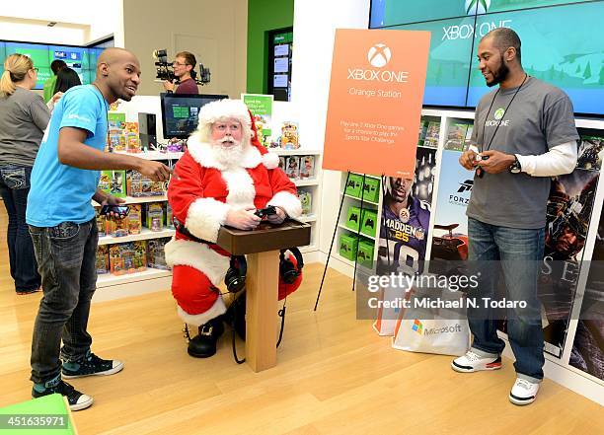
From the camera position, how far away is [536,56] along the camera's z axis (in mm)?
2977

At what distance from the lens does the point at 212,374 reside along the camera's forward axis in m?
2.57

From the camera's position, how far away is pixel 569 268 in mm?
2527

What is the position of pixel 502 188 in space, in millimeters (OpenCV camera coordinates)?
(987, -141, 2363)

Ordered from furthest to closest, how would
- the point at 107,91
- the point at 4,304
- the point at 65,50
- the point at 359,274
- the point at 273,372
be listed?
the point at 65,50 → the point at 359,274 → the point at 4,304 → the point at 273,372 → the point at 107,91

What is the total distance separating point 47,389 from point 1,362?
63 cm

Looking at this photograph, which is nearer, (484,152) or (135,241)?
(484,152)

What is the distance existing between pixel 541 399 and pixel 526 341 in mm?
318

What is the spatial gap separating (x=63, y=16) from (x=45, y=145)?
7439 mm

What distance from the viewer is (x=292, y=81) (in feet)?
14.5

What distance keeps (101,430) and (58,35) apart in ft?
27.4

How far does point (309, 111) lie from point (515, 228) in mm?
2350

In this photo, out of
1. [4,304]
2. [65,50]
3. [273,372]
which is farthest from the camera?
[65,50]

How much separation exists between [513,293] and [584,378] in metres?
0.60

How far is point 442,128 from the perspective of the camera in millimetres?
3113

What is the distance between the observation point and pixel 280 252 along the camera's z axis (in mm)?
2814

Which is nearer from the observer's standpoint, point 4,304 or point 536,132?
point 536,132

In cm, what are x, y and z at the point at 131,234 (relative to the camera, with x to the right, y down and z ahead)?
(-121, 12, 342)

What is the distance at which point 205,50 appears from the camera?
315 inches

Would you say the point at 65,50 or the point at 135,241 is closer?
the point at 135,241

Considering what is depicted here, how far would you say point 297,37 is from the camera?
4277 mm

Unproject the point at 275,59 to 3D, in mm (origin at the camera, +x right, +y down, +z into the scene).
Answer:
(-414, -2498, 7605)

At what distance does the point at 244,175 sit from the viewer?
8.88 feet
